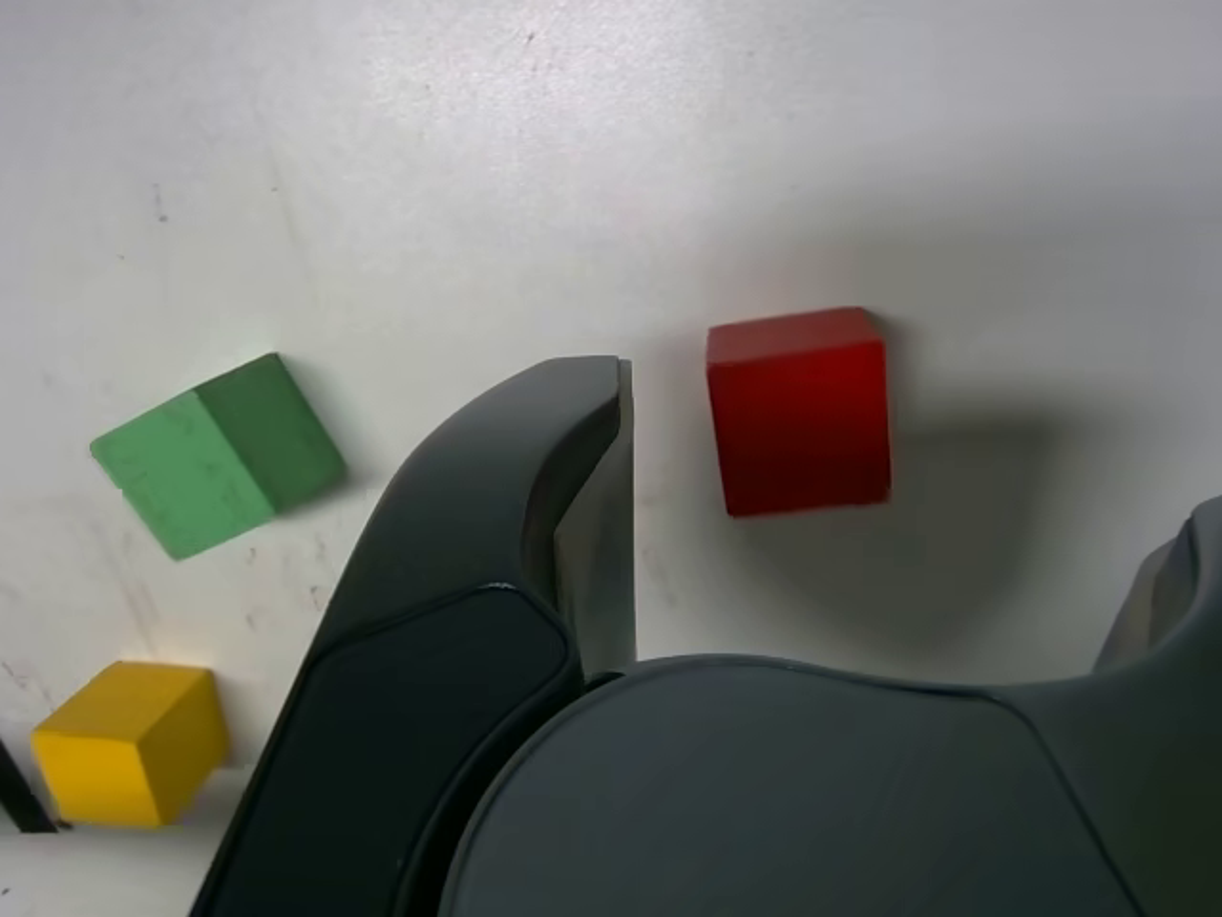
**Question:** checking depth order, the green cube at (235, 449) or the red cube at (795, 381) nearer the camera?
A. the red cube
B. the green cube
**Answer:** A

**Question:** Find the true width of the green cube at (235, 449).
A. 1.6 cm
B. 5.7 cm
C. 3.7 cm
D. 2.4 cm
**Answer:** B

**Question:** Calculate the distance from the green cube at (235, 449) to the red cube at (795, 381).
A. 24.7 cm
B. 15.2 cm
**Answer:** B

